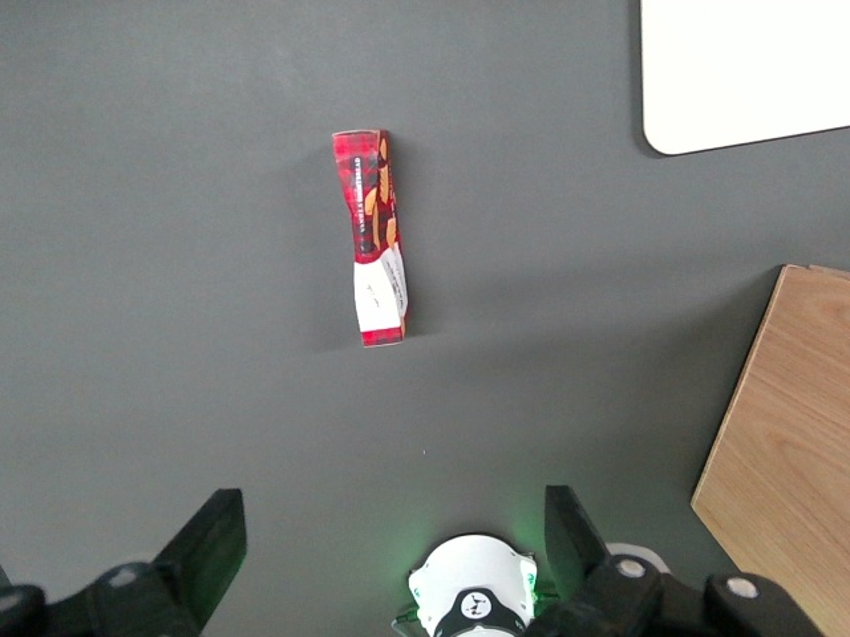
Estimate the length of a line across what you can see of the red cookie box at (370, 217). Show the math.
Actual size ≈ 20.8 cm
Endpoints: (358, 131), (388, 343)
Size in pixels = √((388 − 358)² + (343 − 131)²) = 214 px
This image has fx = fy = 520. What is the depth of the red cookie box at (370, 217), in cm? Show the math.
Depth = focal length × actual size ÷ size in pixels = 520 × 20.8 ÷ 214 = 50.5 cm
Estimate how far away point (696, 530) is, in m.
0.75
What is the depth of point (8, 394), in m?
0.65
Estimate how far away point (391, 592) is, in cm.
77.2
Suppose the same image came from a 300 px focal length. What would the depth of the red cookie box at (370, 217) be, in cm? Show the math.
Depth = focal length × actual size ÷ size in pixels = 300 × 20.8 ÷ 214 = 29.2 cm
